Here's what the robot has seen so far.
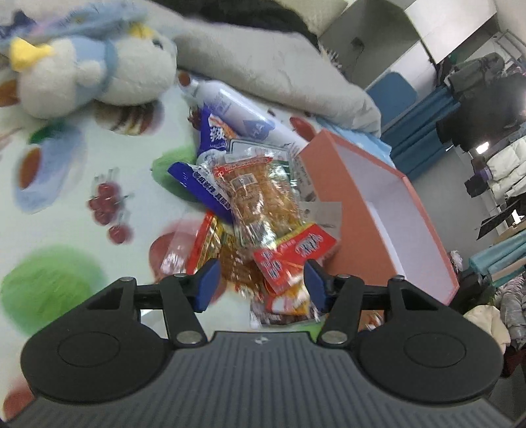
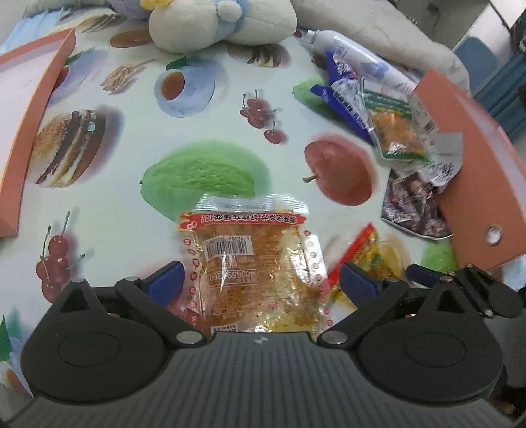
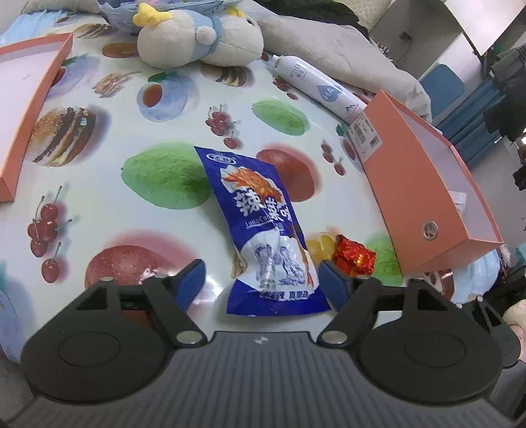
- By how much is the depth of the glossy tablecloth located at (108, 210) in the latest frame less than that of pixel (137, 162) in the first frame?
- 3.0 inches
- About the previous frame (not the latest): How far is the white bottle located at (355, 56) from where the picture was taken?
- approximately 13.4 inches
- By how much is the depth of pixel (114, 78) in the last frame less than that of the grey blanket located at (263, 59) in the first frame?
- 9.2 inches
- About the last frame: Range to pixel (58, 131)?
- approximately 7.4 inches
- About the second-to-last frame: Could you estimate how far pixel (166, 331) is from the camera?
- approximately 2.4 inches
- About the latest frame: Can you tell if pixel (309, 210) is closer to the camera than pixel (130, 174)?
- no
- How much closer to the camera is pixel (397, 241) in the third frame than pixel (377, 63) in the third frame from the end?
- 52.2 inches
